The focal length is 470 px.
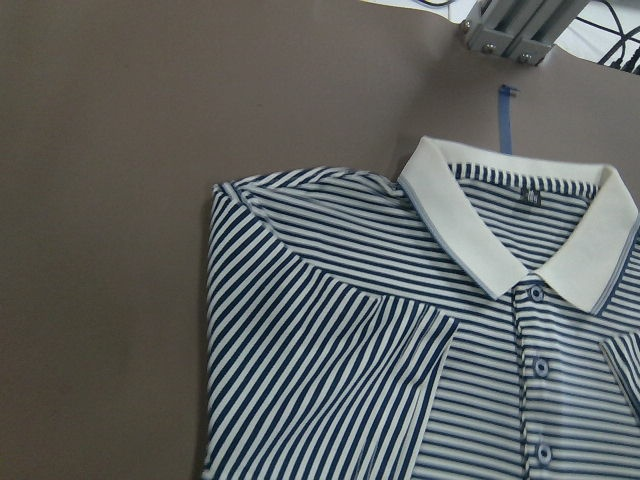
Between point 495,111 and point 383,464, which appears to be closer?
point 383,464

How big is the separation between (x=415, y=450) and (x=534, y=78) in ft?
1.02

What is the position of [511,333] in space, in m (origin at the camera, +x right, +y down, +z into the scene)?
(0.120, 0.057, 0.292)

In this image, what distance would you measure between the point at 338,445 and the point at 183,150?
0.653 feet

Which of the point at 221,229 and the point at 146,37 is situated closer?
the point at 221,229

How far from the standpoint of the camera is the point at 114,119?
295mm

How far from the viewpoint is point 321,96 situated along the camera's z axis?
0.34m

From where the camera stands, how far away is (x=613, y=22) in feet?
2.00

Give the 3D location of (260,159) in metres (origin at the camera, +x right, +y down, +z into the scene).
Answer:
(-0.040, -0.055, 0.307)

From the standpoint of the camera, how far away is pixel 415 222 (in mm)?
309

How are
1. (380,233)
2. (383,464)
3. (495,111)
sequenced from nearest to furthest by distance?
1. (383,464)
2. (380,233)
3. (495,111)

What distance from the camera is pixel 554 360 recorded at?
0.948 feet

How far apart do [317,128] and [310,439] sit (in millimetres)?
201

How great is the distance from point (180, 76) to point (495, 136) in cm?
23.6

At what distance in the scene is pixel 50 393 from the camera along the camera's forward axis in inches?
9.09

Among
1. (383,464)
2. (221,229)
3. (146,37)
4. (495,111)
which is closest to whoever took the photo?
(383,464)

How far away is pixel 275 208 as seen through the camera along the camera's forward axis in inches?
11.43

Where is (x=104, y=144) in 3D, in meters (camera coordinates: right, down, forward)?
(-0.133, -0.061, 0.287)

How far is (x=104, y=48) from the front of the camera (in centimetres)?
31.2

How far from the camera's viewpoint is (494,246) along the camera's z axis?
1.024 feet

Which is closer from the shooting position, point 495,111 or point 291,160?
point 291,160

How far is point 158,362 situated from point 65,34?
0.752 feet

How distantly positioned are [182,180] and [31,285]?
0.10 m
